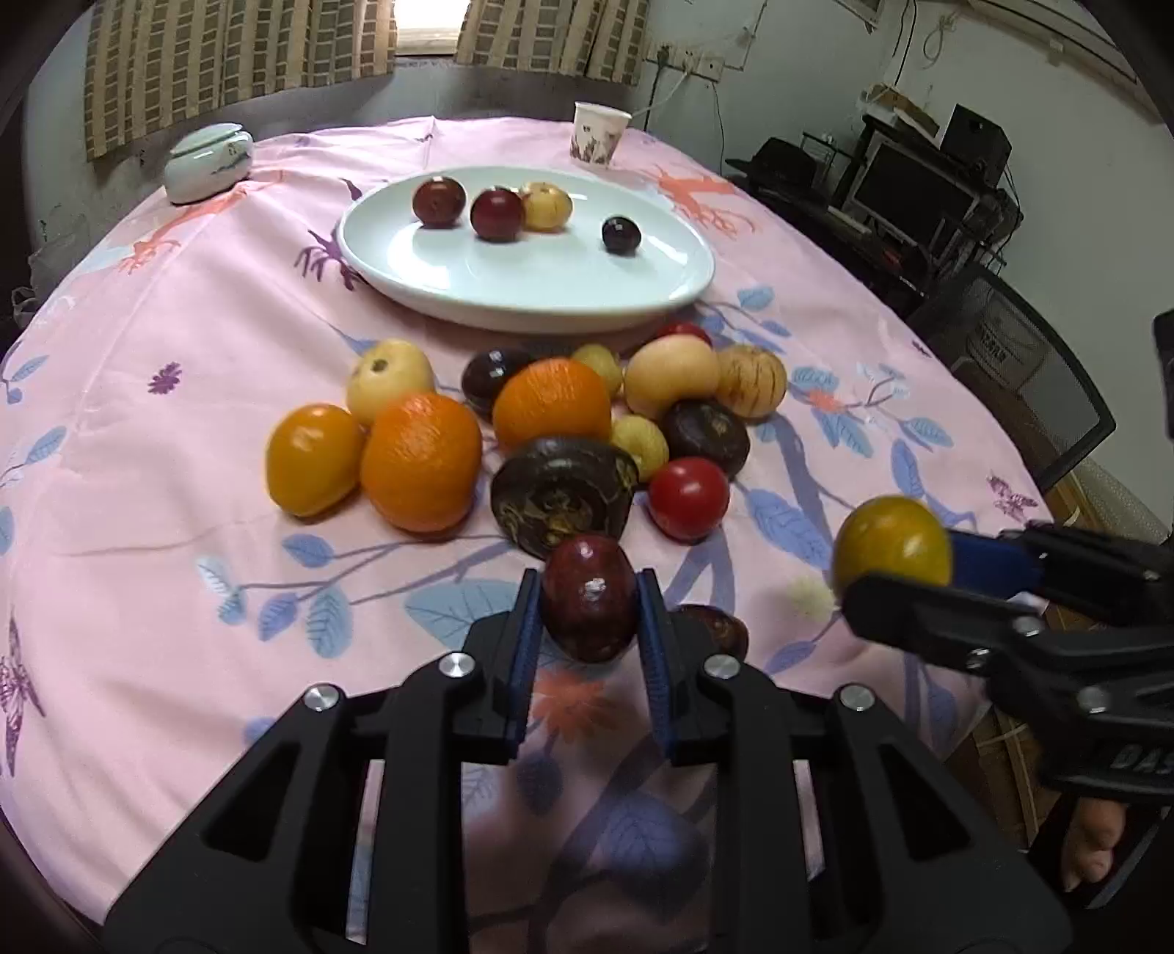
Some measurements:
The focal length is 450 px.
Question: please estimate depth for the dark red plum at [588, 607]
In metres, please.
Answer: 0.101 metres

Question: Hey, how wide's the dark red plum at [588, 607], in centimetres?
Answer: 2.3 centimetres

